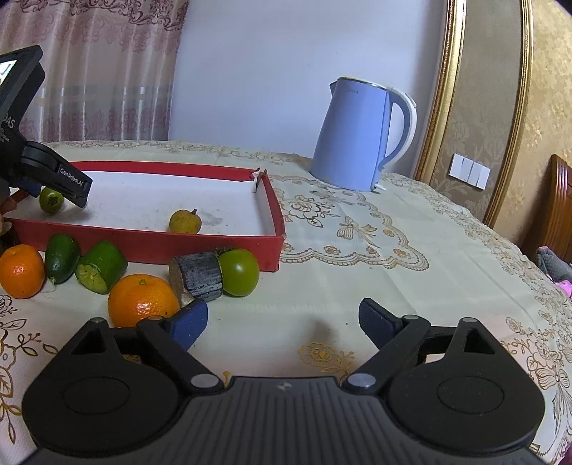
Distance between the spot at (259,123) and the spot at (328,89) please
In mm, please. Straight line: 346 mm.
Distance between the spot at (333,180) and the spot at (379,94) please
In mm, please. Straight line: 207 mm.
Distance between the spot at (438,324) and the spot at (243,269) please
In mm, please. Straight line: 177 mm.
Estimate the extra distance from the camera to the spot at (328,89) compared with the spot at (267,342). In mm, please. Depth difference is 840 mm.
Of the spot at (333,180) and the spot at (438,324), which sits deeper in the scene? The spot at (333,180) lies farther out.
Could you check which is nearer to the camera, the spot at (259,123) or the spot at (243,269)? The spot at (243,269), by the look of it.
